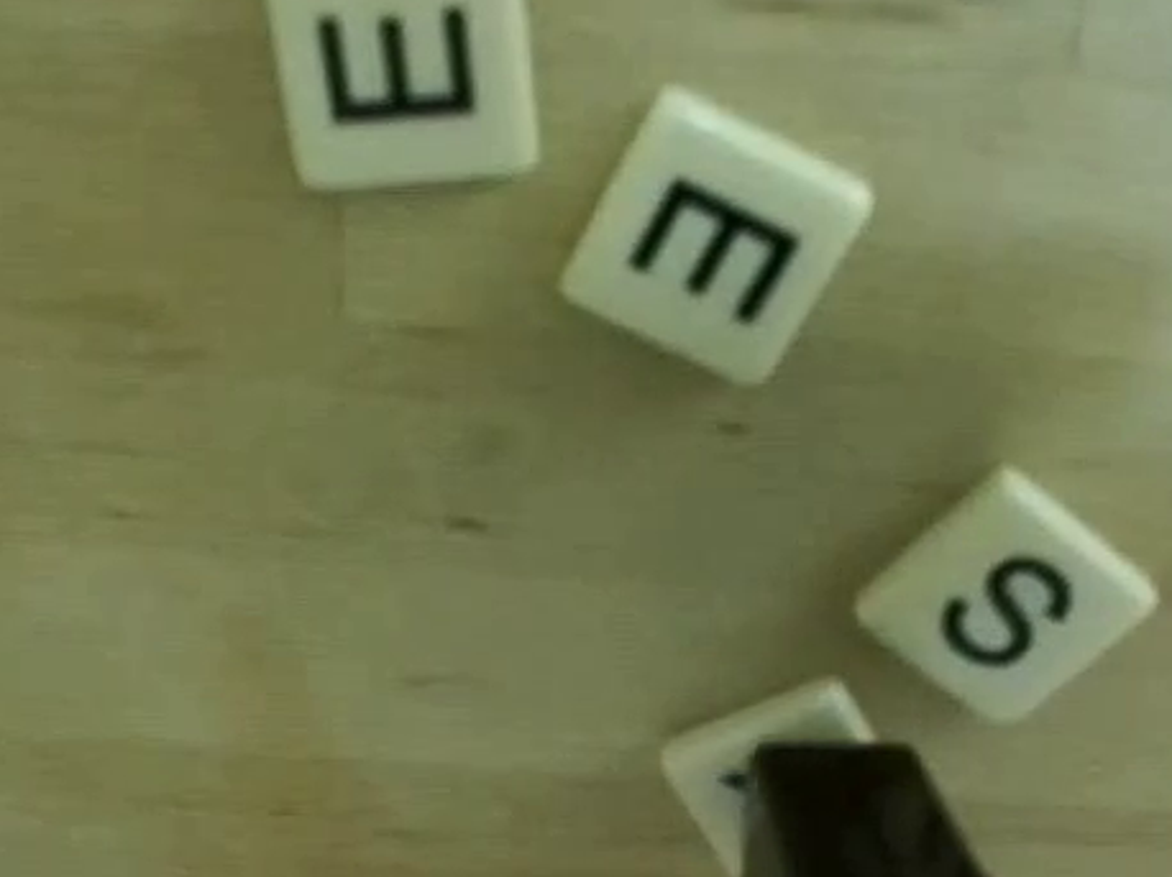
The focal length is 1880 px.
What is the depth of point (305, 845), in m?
0.19
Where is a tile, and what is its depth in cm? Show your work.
Location: (728, 228)
Edge pixels: (663, 347), (772, 135)
Span in the image = √((772 − 663)² + (347 − 135)²) = 238 px
Real span ≈ 1.8 cm
Depth = focal length × real span ÷ span in the image = 1880 × 1.8 ÷ 238 = 14.2 cm
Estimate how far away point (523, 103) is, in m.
0.14
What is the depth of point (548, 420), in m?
0.16
